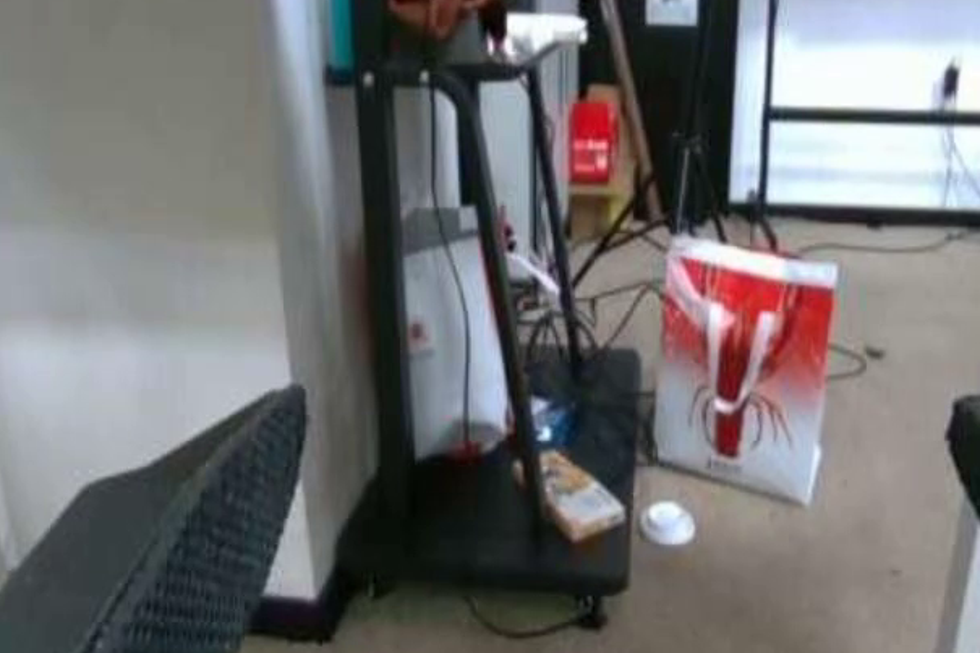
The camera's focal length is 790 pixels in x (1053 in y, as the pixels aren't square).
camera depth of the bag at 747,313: 130.9 centimeters
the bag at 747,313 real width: 27.8 centimeters
